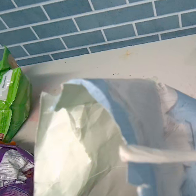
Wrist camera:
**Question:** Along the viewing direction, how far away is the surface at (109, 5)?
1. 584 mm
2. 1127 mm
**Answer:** 1

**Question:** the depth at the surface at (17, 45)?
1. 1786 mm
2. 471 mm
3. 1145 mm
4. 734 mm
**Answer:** 4

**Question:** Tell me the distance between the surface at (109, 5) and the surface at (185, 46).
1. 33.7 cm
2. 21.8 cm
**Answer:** 2

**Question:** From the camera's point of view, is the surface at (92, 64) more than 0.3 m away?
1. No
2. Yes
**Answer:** 2

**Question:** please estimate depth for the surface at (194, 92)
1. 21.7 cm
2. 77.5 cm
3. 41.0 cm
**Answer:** 3

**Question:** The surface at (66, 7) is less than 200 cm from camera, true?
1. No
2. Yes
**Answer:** 2

